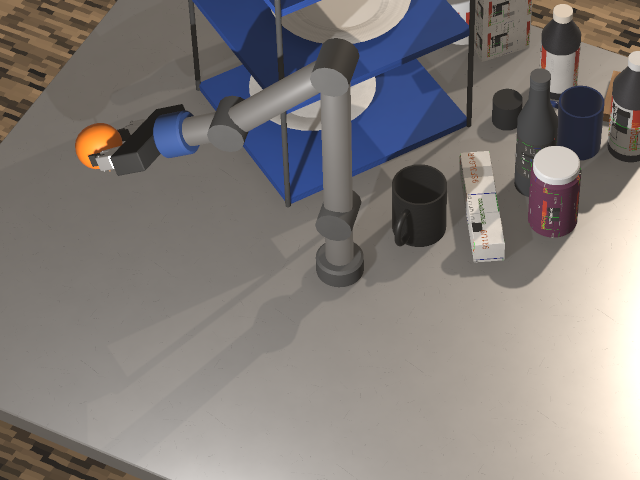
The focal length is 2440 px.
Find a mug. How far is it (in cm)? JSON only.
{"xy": [419, 206], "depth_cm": 355.6}
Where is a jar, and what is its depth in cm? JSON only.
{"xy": [554, 191], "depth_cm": 354.6}
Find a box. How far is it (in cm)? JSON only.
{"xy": [482, 206], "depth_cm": 362.1}
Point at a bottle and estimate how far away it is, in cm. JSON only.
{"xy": [534, 128], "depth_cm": 357.5}
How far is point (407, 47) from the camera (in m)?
3.606
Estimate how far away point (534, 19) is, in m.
4.992
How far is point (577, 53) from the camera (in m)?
3.757
